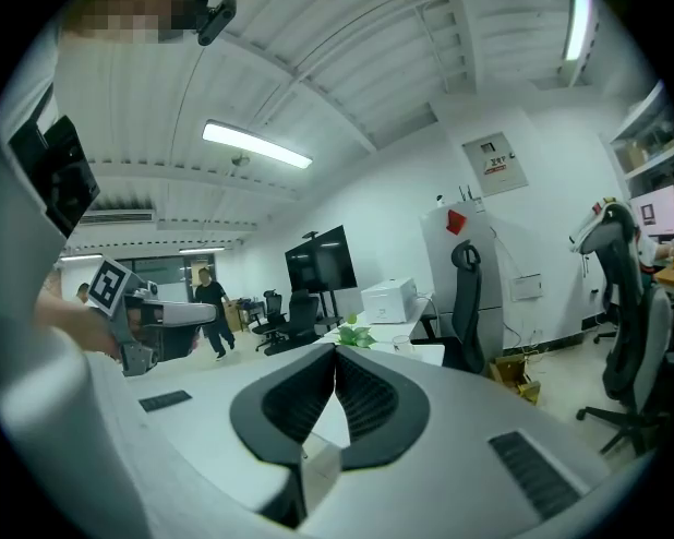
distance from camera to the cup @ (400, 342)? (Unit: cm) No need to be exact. approximately 66cm
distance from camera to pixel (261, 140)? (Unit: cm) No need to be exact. approximately 115cm
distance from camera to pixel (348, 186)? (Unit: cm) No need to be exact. approximately 227cm
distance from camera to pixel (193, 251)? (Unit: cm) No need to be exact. approximately 337cm
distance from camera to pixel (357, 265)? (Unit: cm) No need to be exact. approximately 232cm
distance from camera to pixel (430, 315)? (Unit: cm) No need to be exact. approximately 120cm
